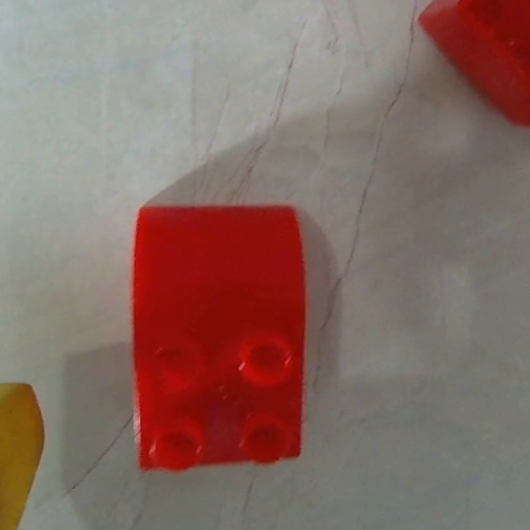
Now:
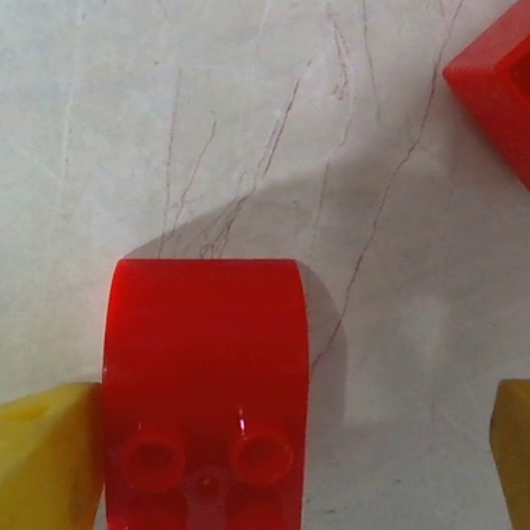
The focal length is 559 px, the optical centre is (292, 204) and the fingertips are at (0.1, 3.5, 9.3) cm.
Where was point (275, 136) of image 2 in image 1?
[281, 91]
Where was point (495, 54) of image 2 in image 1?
out of view
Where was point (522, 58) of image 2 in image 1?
out of view
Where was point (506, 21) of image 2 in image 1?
out of view
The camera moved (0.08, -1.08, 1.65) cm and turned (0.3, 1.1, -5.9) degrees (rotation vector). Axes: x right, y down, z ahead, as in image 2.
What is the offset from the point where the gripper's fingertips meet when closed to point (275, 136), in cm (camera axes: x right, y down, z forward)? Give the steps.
Match in image 1: (281, 91)
Lens distortion: small
With the camera's turn undone = (281, 91) rotated by (-0.3, -1.1, 5.9) degrees = (282, 93)
Parallax in y = 93 - 136 = -43 px
Pixels from centre = 93 - 204 = -111 px
Depth = (focal length * move down - pixels from centre * move ahead) / parallax = (559 * (-1.08) - (-111) * 1.65) / (-43) = (-603.72 - (-183.15)) / (-43) = -420.57 / (-43) = 9.8 cm
Right of the camera = (x - centre x) * depth / focal length = (275 - 292) * 9.8 / 559 = -0.3 cm
Down from the camera = (y - centre y) * depth / focal length = (136 - 204) * 9.8 / 559 = -1.2 cm
Offset = (right, down, depth) - fingertips = (-0.3, -1.2, 9.8) - (0.1, 3.5, 9.3) = (-0.4, -4.7, 0.5) cm
Between the fingers? no
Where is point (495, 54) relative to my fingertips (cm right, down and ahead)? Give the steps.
Match in image 1: out of view, so can't triangulate
Depth by eye: about 8.1 cm
Right of the camera = (x - centre x) * depth / focal length = (495 - 292) * 8.1 / 559 = 2.9 cm
Down from the camera = (y - centre y) * depth / focal length = (54 - 204) * 8.1 / 559 = -2.2 cm
Offset = (right, down, depth) - fingertips = (2.9, -2.2, 8.1) - (0.1, 3.5, 9.3) = (2.8, -5.7, -1.2) cm
Between the fingers? no
